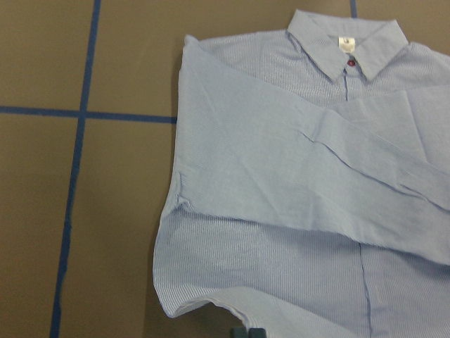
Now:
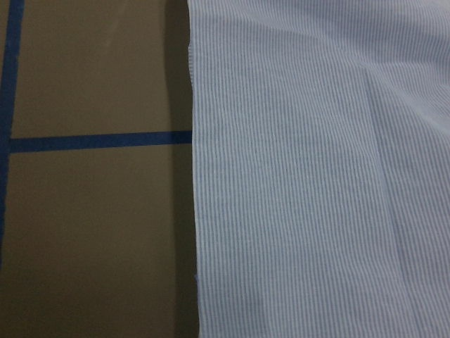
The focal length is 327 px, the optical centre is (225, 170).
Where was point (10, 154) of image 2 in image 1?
[86, 119]
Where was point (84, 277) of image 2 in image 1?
[115, 179]
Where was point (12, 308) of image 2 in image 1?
[83, 187]
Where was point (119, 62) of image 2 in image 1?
[143, 74]
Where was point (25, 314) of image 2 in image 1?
[89, 190]
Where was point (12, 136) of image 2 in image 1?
[87, 109]
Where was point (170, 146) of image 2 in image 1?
[163, 123]
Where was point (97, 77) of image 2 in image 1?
[131, 82]
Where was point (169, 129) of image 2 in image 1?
[164, 114]
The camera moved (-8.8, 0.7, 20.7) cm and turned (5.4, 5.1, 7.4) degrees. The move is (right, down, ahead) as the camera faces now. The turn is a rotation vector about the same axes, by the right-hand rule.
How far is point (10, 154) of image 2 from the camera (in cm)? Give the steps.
Match in image 1: (86, 119)
Lens distortion: small
Without the rotation = (86, 119) rotated by (-5.4, -5.1, -7.4) degrees = (48, 169)
Shift in x = 48 − 10 = 38 px
Pixels from centre = 48 − 225 = -177 px
Depth = (focal length × move right − pixels from centre × move ahead) / shift = (327 × (-8.8) − (-177) × 20.7) / 38 = (-2877.6 − (-3663.9)) / 38 = 786.3 / 38 = 20.7 cm
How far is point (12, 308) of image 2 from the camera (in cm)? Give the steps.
Match in image 1: (83, 187)
Lens distortion: small
Without the rotation = (83, 187) rotated by (-5.4, -5.1, -7.4) degrees = (51, 241)
Shift in y = 241 − 308 = -67 px
Pixels from centre = 241 − 170 = 71 px
Depth = (focal length × move down − pixels from centre × move ahead) / shift = (327 × 0.7 − 71 × 20.7) / (-67) = (228.9 − 1469.7) / (-67) = -1240.8 / (-67) = 18.5 cm
